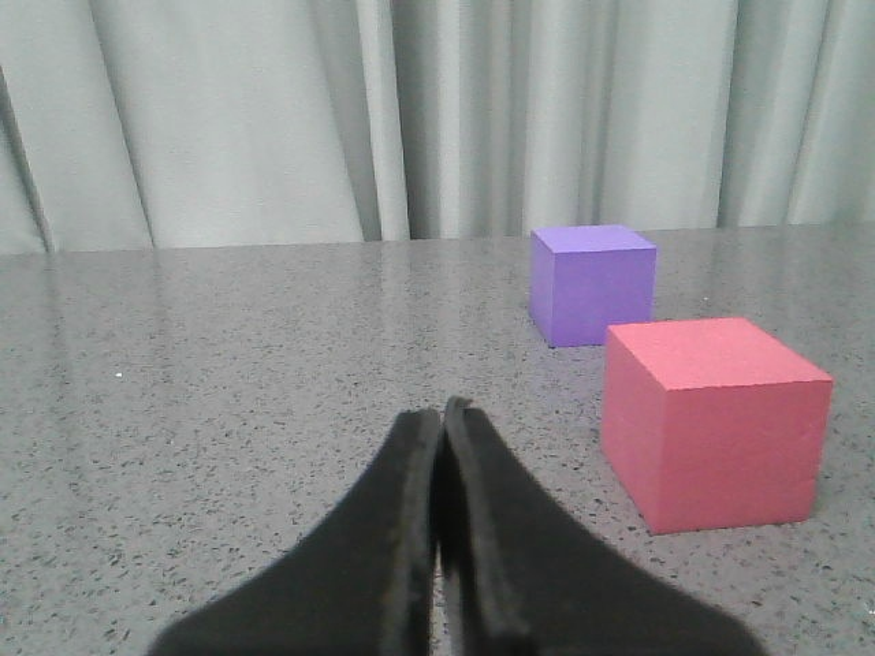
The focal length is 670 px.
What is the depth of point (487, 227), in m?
0.690
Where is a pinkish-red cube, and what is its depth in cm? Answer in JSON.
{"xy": [715, 410], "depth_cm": 23.0}
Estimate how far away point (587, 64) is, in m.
0.630
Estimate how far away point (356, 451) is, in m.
0.301
